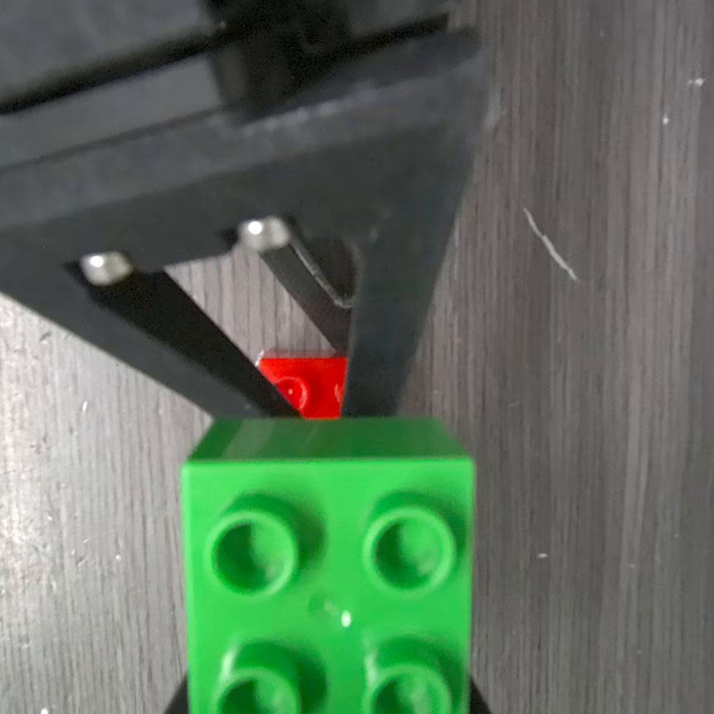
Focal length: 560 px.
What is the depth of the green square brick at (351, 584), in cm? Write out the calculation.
Physical size ~ 3.1 cm
Opposite edges: (186, 586), (472, 583)
Apparent size = sqrt((472 - 186)**2 + (586 - 583)**2) = 286 px
Depth = focal length * physical size / apparent size = 560 * 3.1 / 286 = 6.1 cm
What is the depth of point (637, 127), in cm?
15.1
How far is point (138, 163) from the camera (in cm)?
6.1
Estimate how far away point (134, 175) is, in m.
0.062
